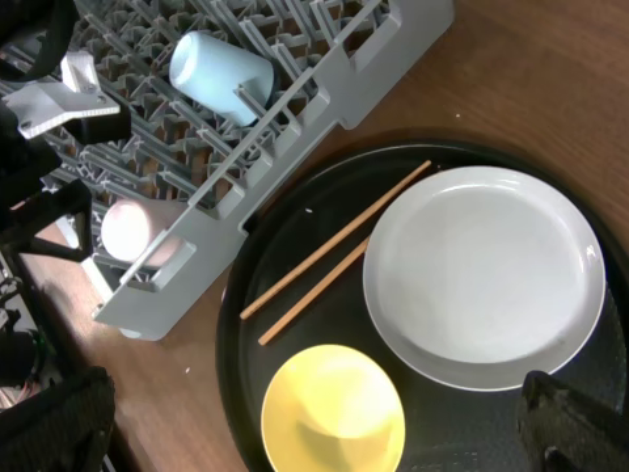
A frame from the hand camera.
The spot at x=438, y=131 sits 0.42 m from the camera.
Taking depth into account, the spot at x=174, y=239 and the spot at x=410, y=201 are 0.22 m apart.
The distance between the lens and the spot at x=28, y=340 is 0.49 m.
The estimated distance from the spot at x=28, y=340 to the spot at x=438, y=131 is 0.51 m.
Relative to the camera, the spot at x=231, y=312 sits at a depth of 0.43 m.
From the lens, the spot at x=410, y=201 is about 0.39 m away.
